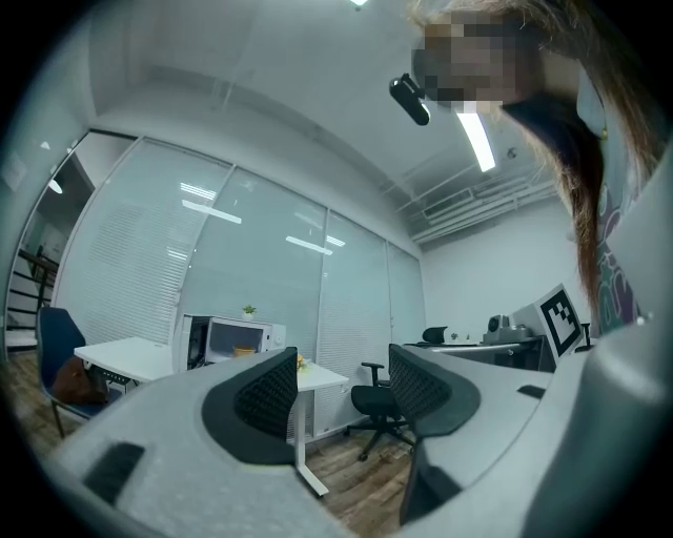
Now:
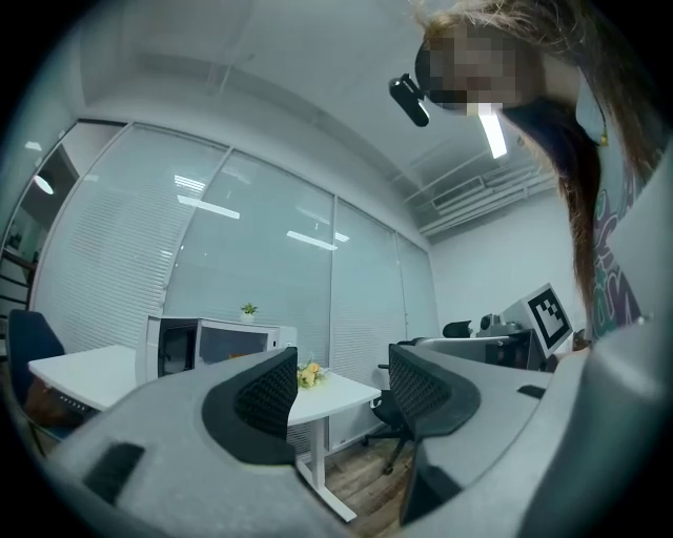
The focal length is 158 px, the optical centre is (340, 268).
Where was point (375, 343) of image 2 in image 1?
[362, 342]
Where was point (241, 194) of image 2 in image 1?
[244, 210]
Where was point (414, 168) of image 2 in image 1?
[407, 179]
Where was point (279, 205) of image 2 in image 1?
[277, 219]
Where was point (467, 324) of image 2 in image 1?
[443, 329]
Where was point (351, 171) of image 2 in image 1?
[346, 183]
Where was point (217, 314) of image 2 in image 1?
[223, 313]
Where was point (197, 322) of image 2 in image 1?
[209, 318]
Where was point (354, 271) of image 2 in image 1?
[343, 278]
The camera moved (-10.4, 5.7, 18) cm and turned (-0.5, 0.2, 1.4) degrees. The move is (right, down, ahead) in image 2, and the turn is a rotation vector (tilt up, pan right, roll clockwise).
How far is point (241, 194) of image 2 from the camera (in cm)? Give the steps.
In image 1: (244, 210)
Lens distortion: too large to triangulate
Depth ≈ 100.0 cm
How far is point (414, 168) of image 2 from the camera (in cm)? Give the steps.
In image 1: (407, 179)
Lens distortion: too large to triangulate
Depth ≈ 217.9 cm
